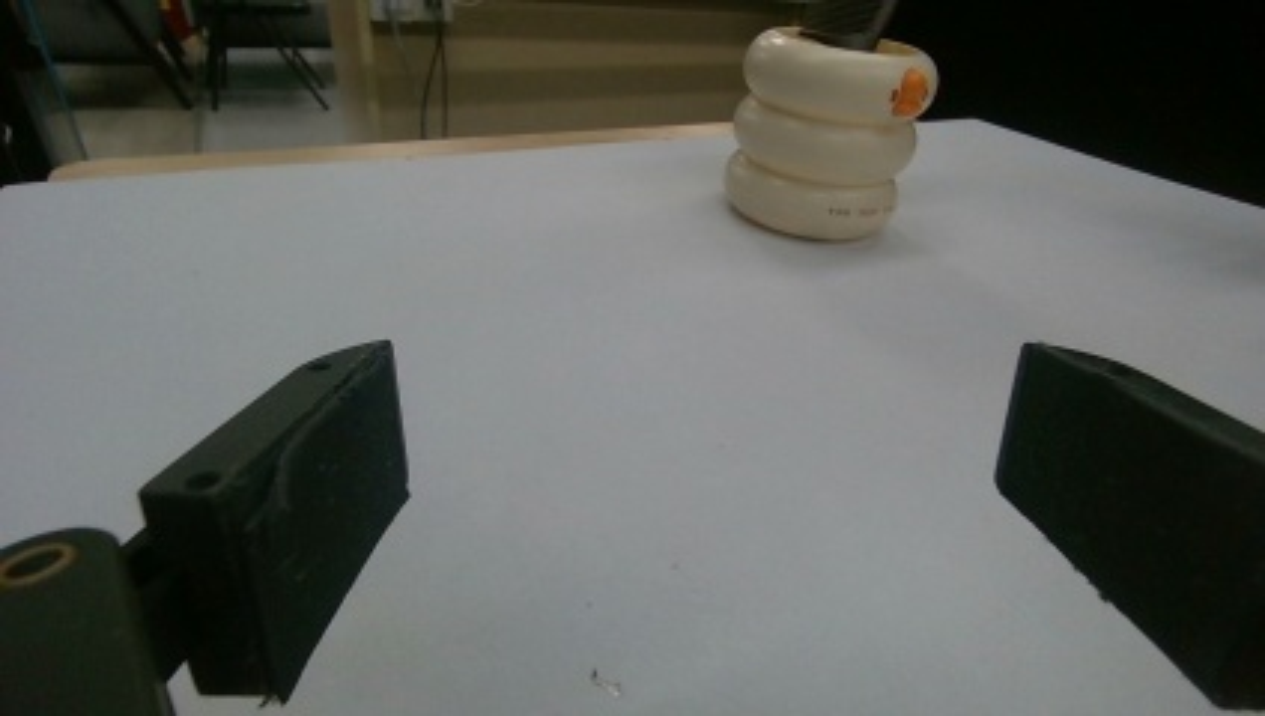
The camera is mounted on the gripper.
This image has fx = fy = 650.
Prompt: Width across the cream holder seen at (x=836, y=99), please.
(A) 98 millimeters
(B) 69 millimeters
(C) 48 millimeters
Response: A

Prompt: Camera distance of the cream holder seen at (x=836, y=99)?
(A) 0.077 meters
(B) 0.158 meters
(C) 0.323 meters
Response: C

